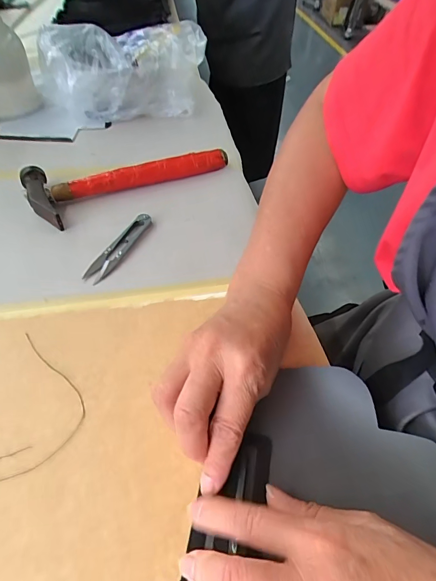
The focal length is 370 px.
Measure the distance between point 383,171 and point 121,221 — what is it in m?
0.269

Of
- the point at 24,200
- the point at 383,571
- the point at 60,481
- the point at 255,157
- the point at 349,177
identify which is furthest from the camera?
the point at 255,157

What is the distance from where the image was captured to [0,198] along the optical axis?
43.6 cm

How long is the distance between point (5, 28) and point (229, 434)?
1.888 ft

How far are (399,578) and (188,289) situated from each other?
25.4 centimetres

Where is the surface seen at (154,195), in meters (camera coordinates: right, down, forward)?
(-0.078, -0.116, 0.458)

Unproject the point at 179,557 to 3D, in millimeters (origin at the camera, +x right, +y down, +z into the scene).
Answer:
(-23, 161, 226)

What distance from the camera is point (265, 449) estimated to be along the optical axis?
266 millimetres

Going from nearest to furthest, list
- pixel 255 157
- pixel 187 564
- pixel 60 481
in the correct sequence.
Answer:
pixel 187 564 < pixel 60 481 < pixel 255 157

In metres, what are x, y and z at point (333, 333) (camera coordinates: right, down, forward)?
(0.142, 0.053, 0.460)

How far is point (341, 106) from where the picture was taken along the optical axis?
311 millimetres

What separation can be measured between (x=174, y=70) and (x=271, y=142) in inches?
41.75

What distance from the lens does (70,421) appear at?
275mm

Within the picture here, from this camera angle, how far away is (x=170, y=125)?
0.581m

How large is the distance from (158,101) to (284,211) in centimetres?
34.2

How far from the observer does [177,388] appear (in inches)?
9.71

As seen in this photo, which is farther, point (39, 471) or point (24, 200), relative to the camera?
point (24, 200)

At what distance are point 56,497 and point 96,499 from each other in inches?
1.01

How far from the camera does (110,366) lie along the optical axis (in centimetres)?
30.4

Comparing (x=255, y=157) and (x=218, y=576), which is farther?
(x=255, y=157)

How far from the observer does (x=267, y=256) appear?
0.311 m

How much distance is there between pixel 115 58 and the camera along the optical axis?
50.1cm

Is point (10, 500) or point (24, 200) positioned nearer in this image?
point (10, 500)
